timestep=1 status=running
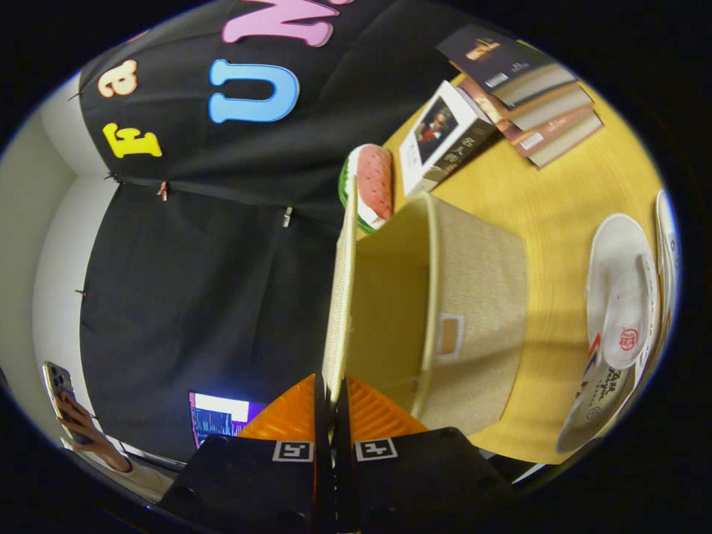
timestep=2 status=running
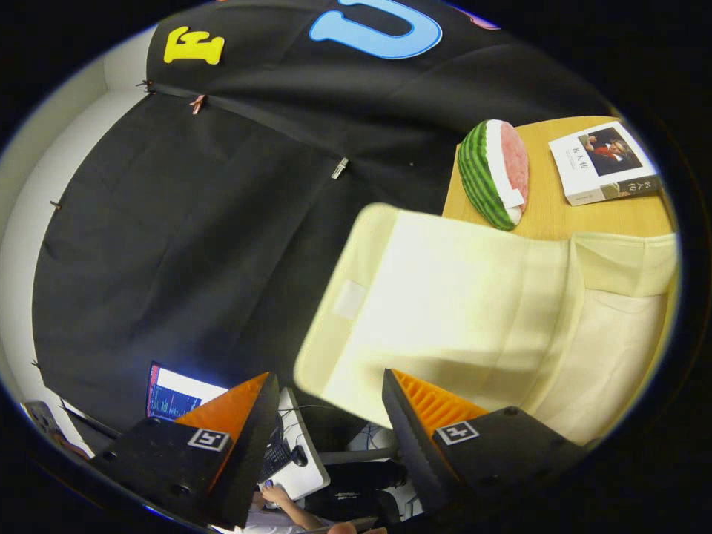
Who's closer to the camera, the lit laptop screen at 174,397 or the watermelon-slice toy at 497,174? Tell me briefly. The watermelon-slice toy, I think.
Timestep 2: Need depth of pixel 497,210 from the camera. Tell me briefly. 40.9 cm from the camera.
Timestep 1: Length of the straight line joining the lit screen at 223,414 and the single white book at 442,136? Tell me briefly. Around 119.8 cm.
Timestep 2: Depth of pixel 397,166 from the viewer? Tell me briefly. I'd say 86.8 cm.
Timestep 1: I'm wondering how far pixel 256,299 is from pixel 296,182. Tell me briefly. Roughly 62.8 cm.
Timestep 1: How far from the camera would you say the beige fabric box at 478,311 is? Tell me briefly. About 18.2 cm from the camera.
